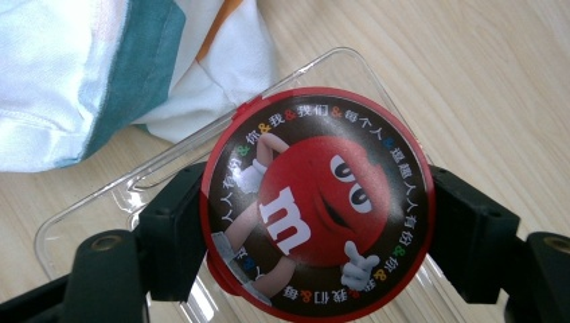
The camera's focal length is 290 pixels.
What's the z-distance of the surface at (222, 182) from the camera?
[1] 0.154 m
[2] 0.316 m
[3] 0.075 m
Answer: [3] 0.075 m
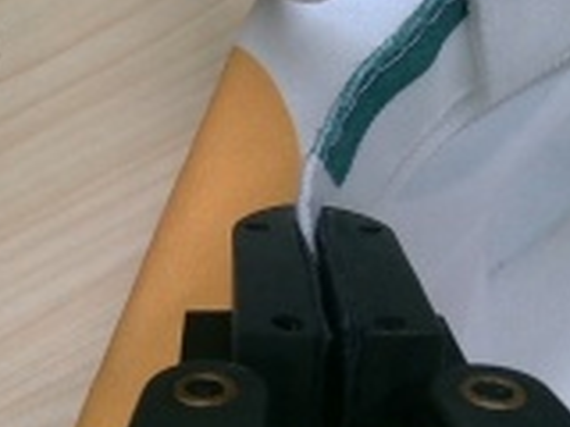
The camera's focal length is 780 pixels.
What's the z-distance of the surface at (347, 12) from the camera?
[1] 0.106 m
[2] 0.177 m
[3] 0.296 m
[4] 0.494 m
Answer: [2] 0.177 m
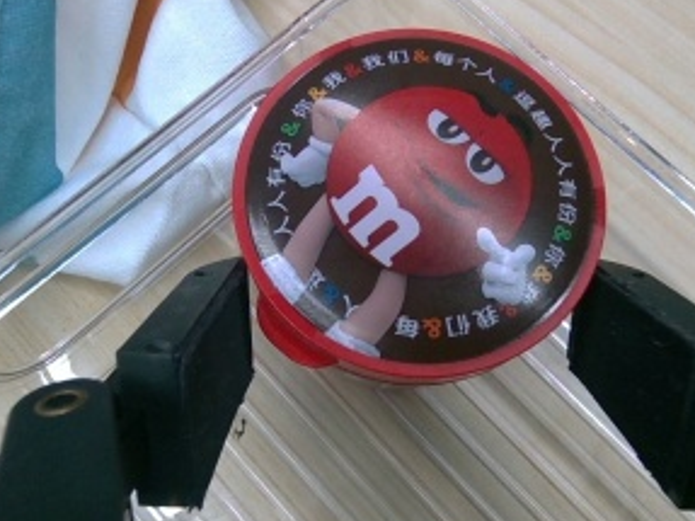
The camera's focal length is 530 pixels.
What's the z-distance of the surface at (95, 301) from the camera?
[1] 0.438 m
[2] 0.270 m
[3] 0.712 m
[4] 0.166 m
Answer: [4] 0.166 m
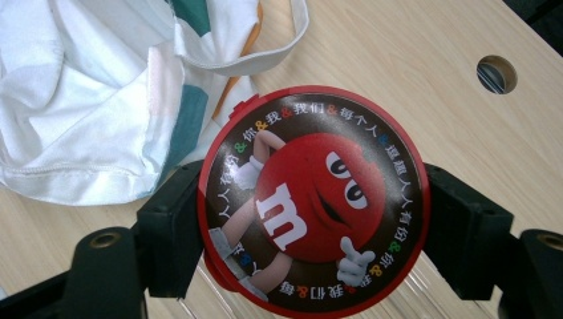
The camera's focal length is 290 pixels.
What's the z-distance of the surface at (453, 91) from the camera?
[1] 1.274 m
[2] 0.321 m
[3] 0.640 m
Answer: [2] 0.321 m
